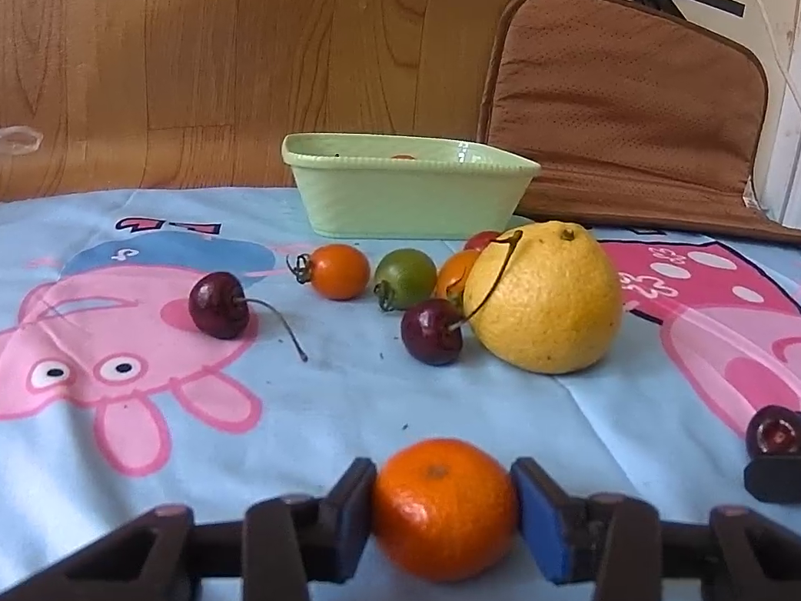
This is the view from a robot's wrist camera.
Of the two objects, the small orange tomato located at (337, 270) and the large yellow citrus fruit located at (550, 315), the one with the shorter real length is the small orange tomato.
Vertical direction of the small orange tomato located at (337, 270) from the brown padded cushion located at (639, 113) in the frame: down
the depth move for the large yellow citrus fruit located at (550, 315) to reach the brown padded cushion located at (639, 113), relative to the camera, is farther
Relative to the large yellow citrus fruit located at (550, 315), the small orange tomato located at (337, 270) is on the left in the image.
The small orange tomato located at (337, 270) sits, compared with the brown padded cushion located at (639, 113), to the left in the photo.
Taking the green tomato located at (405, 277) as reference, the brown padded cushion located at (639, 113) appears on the right side in the photo.
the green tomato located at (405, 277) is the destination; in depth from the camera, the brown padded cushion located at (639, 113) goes closer
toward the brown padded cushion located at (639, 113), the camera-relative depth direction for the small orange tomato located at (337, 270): farther
